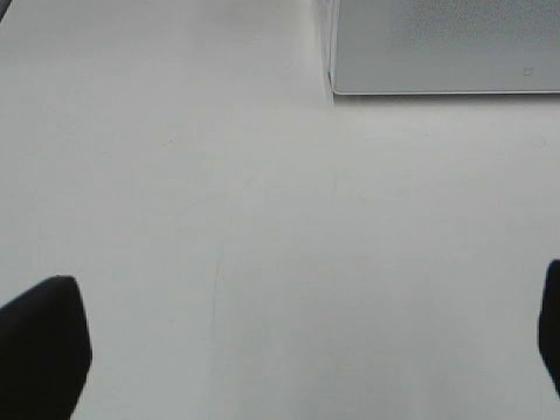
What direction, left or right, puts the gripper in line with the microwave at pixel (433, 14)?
right
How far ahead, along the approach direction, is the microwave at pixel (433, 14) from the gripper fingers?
about 376 millimetres
